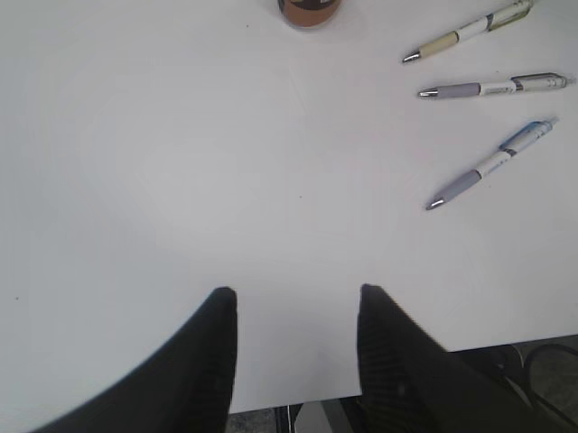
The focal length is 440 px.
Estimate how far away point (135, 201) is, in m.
0.384
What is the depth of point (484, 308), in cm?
39.0
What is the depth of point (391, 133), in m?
0.403
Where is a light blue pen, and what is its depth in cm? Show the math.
Pixel: (536, 130)
Edges: (429, 209), (550, 120)
Apparent size = √((550 − 429)² + (209 − 120)²) = 150 px
Physical size ≈ 14.1 cm
Distance = focal length × physical size / apparent size = 440 × 14.1 / 150 = 41.4 cm
